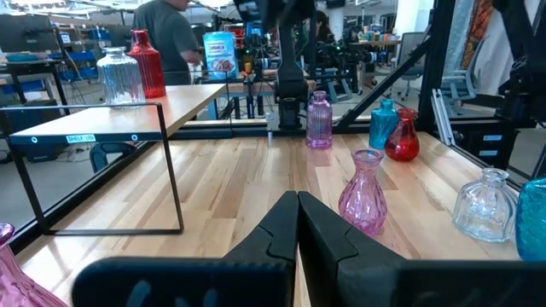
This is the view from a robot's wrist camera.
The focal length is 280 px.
Measured from the camera, the pink vase at (363, 205) is 34.0 centimeters away.
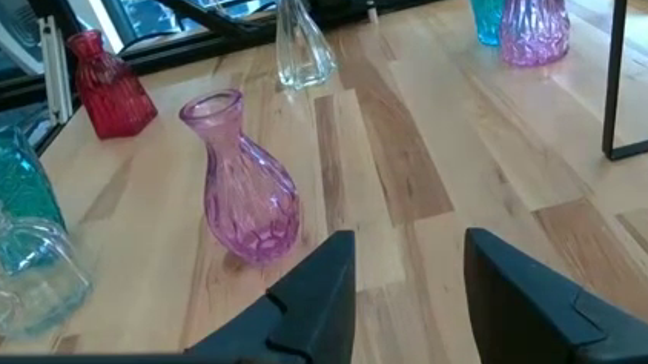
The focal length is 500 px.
Measured from the camera, the pink bottle-like vase at (251, 189) is 30.5 centimeters away.
